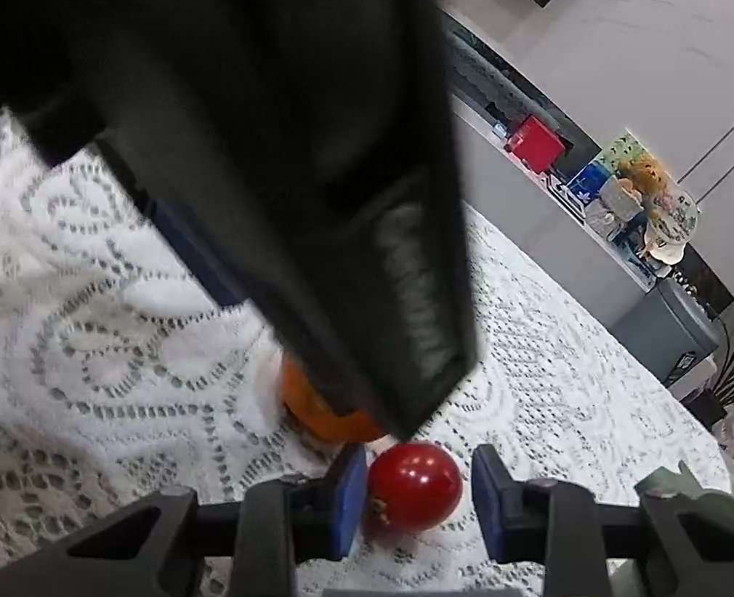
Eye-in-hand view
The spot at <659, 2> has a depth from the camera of 132.3cm.
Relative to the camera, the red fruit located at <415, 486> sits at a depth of 15.9cm.
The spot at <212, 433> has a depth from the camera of 15.5cm.
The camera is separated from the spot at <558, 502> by 8.9cm.
